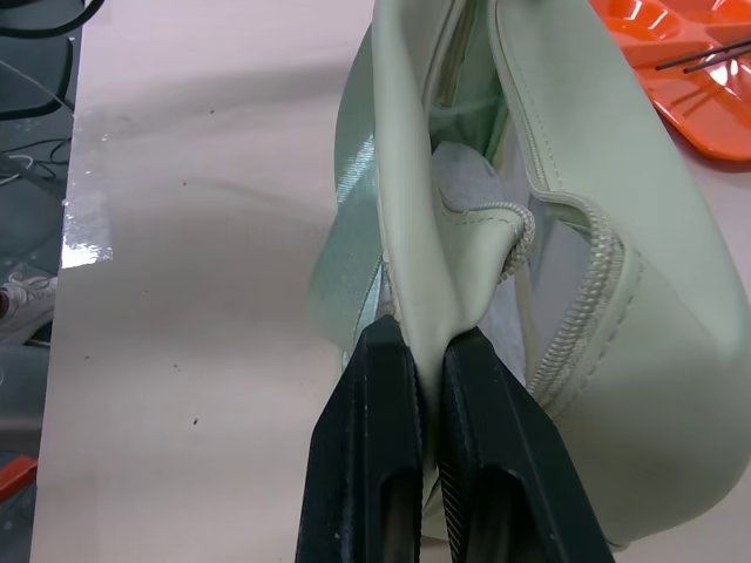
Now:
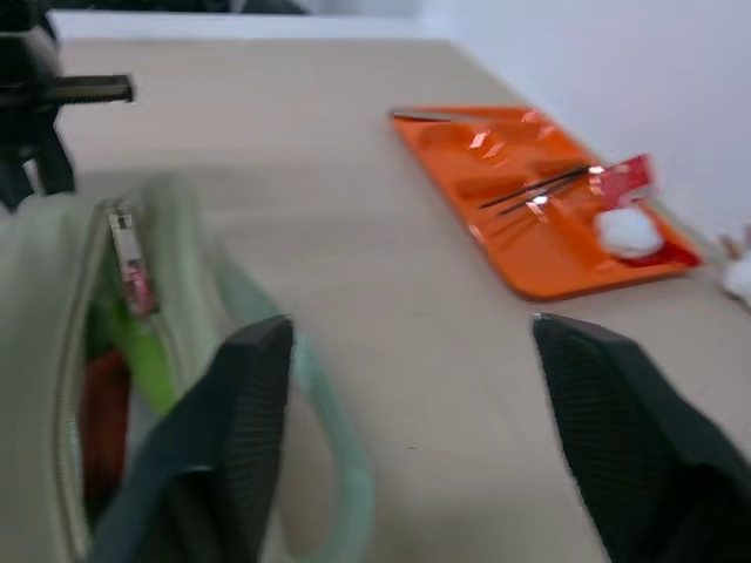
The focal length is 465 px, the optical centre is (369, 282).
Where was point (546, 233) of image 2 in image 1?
[732, 103]
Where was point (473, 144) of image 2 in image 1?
[631, 17]
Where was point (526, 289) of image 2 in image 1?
[718, 152]
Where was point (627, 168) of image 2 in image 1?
out of view
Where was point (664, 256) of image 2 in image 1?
out of view
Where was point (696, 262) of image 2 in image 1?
out of view
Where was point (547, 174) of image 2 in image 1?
[727, 40]
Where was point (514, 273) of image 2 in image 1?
[703, 137]
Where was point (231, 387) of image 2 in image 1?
on the gripper
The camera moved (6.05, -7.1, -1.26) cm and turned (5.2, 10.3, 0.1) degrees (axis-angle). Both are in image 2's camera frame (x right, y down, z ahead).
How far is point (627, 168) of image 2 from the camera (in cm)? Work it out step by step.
Same point in image 1: out of view, so can't triangulate
Depth by eye ≈ 50.7 cm
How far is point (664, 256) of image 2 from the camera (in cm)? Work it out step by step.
Same point in image 1: out of view, so can't triangulate
Depth by eye ≈ 48.2 cm
